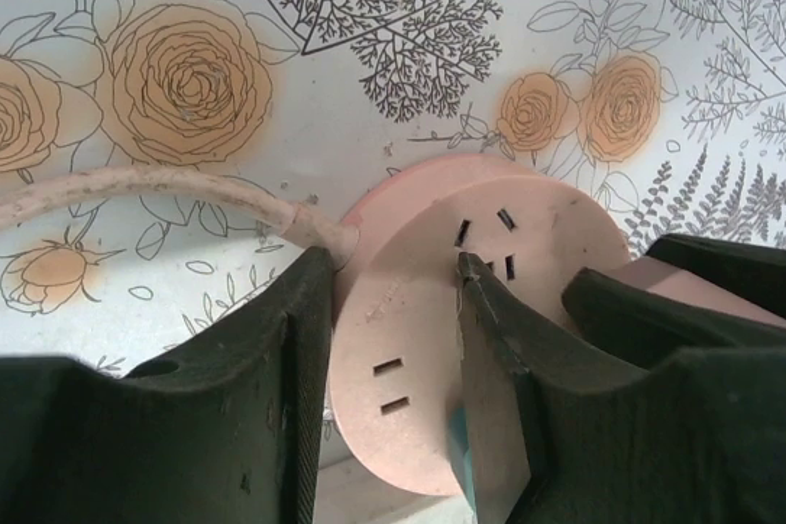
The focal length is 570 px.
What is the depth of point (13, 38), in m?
0.12
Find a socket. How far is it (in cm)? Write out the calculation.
Location: (530, 225)
Endpoints: (343, 435), (535, 172)
Apparent size = √((535 − 343)² + (435 − 172)²) = 326 px
True size ≈ 8.8 cm
Distance = focal length × true size / apparent size = 570 × 8.8 / 326 = 15.4 cm
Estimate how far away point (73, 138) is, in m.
0.13
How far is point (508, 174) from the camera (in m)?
0.15
